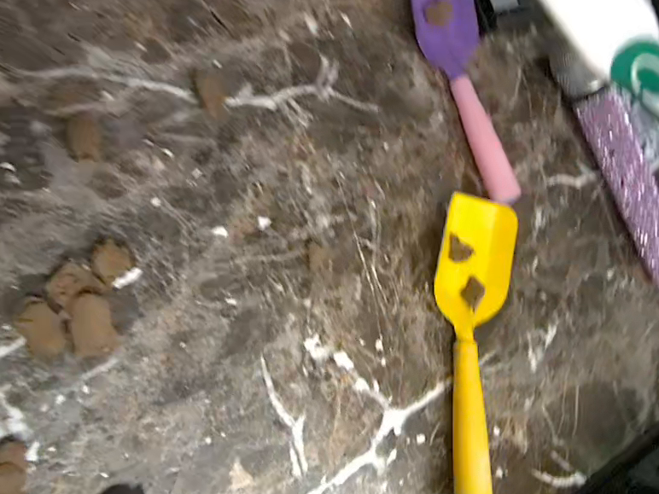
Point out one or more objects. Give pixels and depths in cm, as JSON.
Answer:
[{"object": "yellow hand trowel", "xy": [475, 262], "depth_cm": 42.6}, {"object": "glittery purple stick", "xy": [638, 188], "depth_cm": 49.5}]

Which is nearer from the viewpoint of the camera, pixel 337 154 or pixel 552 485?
pixel 337 154

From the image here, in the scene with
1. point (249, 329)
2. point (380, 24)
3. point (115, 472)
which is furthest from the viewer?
point (380, 24)

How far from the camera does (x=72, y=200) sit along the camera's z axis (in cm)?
33.7

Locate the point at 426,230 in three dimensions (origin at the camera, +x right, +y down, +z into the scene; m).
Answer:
(0.075, -0.013, 0.431)

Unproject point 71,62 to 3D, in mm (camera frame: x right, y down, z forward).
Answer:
(-146, -101, 345)

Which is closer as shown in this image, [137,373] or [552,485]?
[137,373]

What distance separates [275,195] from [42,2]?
16.8 cm

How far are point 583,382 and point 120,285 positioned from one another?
14.32 inches

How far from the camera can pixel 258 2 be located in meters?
0.400

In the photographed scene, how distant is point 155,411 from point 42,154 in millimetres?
145

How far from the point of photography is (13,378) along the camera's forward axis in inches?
12.46

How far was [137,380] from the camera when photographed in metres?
0.339

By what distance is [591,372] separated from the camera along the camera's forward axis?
47.9 centimetres

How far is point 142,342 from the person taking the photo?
34.2cm

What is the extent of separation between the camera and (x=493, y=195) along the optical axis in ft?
1.439

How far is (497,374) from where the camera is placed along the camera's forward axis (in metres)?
0.439

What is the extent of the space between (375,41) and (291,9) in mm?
69
